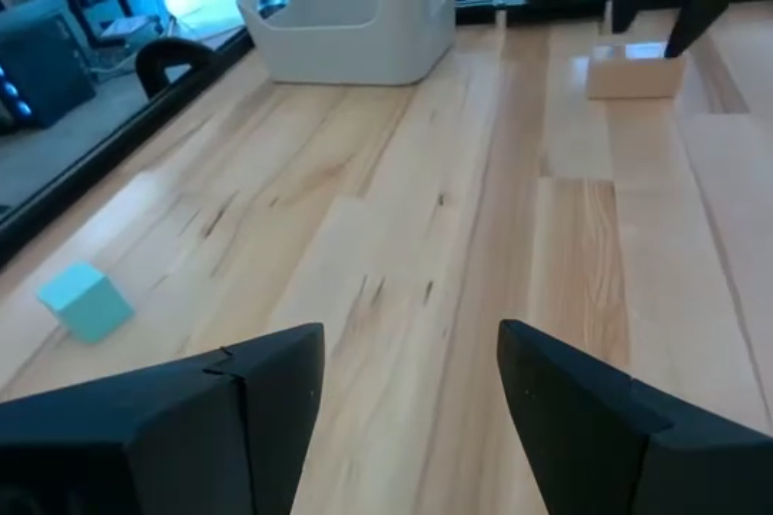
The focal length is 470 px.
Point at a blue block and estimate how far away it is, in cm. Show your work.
Location: (80, 298)
Opposite edges: (61, 274), (111, 332)
Apparent span = sqrt((111 - 61)**2 + (332 - 274)**2) = 77 px
Physical span ~ 4.2 cm
Depth = focal length * physical span / apparent span = 470 * 4.2 / 77 = 25.6 cm
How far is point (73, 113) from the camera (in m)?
2.781
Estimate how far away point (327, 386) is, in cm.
21.4
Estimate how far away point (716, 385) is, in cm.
18.3
